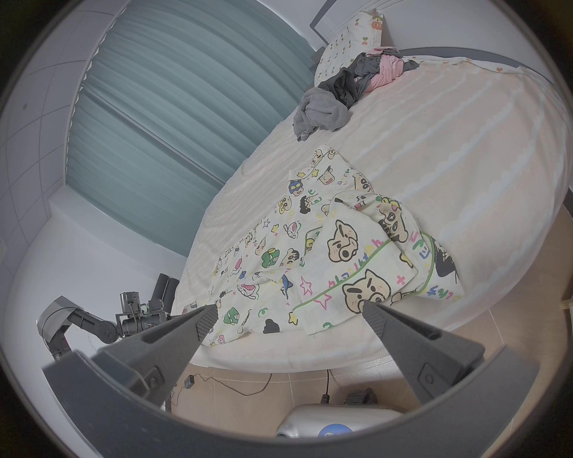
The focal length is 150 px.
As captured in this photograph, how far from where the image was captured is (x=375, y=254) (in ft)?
0.43

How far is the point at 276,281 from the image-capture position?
0.23m

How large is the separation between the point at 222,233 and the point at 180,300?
20.71 inches

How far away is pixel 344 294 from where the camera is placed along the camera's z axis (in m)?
0.15

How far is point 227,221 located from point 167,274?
87.07 inches

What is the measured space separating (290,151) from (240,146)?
3.758 feet

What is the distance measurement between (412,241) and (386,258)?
0.03 metres

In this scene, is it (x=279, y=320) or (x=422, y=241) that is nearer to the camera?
(x=422, y=241)

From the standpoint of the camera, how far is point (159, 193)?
159.0 centimetres

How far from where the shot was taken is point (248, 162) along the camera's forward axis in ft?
3.81

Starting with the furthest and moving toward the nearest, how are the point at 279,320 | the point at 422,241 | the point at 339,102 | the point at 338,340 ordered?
the point at 339,102
the point at 279,320
the point at 338,340
the point at 422,241

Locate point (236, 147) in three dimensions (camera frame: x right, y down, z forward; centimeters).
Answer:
(-52.4, -85.6, 145.9)

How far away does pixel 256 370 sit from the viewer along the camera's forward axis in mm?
235

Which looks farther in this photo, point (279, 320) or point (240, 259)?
point (240, 259)

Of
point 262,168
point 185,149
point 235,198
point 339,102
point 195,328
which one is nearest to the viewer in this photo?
point 195,328

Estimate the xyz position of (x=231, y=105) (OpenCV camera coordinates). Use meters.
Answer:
(-0.519, -1.176, 1.180)

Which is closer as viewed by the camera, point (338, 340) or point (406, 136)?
point (338, 340)

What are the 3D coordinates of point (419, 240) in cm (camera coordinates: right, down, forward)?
(11.7, 1.0, 11.0)

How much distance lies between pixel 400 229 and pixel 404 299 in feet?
0.25

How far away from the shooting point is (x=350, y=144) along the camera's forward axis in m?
0.32

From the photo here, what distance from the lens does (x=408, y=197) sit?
0.17 metres

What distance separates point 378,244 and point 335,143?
0.34m

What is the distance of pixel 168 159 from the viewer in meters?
1.38
